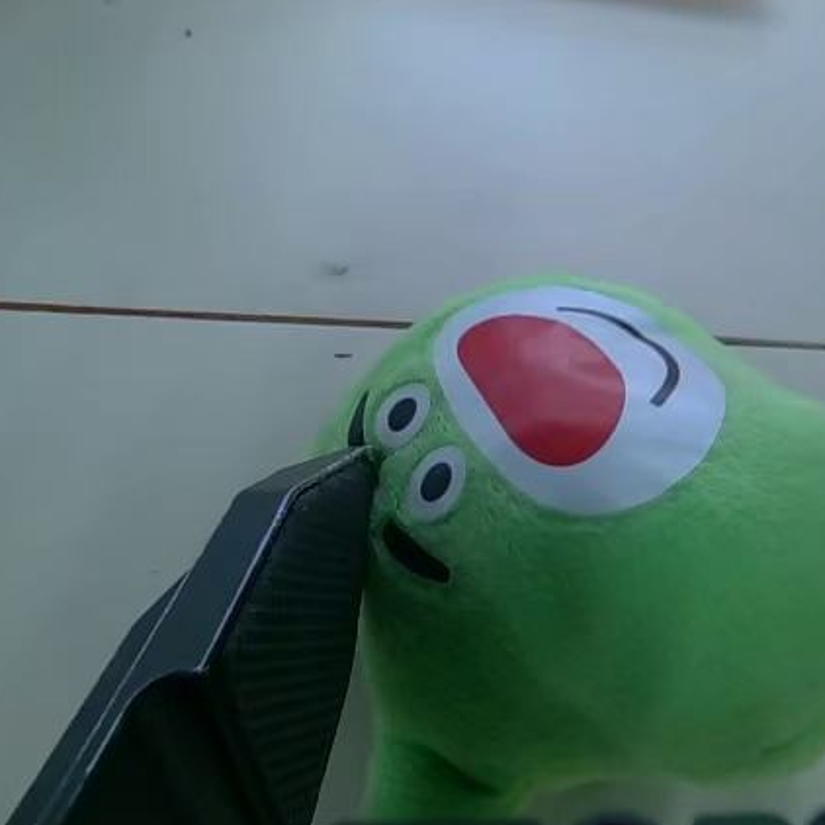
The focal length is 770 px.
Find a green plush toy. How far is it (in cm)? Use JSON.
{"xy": [616, 558], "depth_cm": 8.4}
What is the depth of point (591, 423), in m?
0.092
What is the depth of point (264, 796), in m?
0.067
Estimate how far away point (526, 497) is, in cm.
8.9
